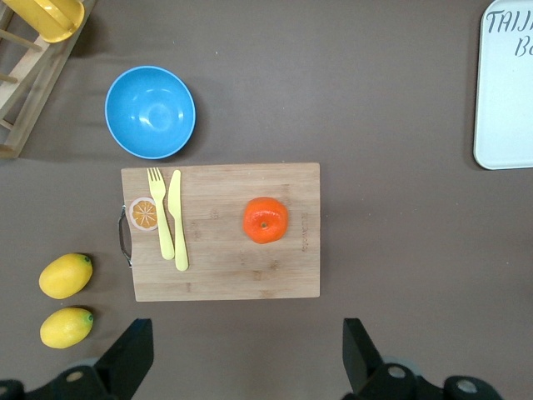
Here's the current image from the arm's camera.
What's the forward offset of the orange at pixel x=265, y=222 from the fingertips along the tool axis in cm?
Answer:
about 32.7 centimetres
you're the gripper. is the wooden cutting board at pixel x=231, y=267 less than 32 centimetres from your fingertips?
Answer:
no
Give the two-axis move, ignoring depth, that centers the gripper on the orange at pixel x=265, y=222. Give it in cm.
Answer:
right by 0.4 centimetres / up by 0.5 centimetres
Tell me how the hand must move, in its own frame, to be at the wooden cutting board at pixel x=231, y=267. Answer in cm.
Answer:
left by 5.5 centimetres / down by 8.3 centimetres / forward by 39.3 centimetres
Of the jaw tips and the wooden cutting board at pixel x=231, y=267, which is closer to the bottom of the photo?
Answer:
the jaw tips
